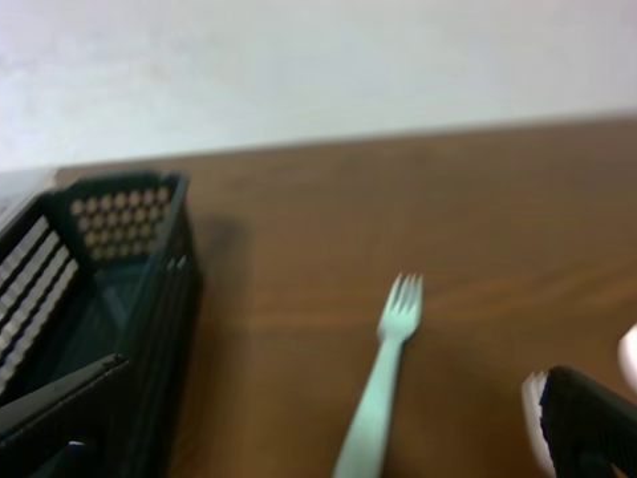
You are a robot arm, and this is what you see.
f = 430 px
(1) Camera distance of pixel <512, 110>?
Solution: Somewhere near 56.6 cm.
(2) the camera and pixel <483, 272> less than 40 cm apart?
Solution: Yes
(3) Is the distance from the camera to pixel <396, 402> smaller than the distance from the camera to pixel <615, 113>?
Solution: Yes
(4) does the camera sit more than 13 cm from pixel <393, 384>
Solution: Yes
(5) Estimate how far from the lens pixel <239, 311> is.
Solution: Close to 34.1 cm.
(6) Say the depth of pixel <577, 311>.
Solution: Somewhere near 29.6 cm.
